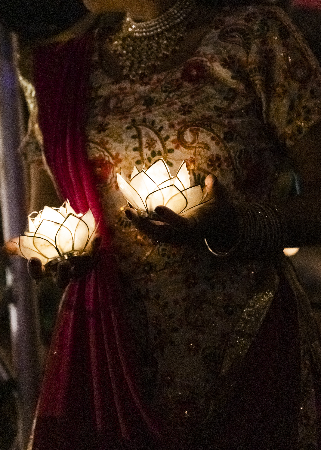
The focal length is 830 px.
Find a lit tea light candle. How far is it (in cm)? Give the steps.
Pixel: (160, 189)
Opposite edges: (118, 184), (206, 193)
Size in the image = √((206 - 118)² + (193 - 184)²) = 88 px
True size ≈ 12.0 cm
Distance = focal length · true size / size in the image = 830 · 12.0 / 88 = 113.2 cm
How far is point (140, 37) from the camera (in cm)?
147.2
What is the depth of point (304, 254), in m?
1.64
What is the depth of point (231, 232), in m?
1.22
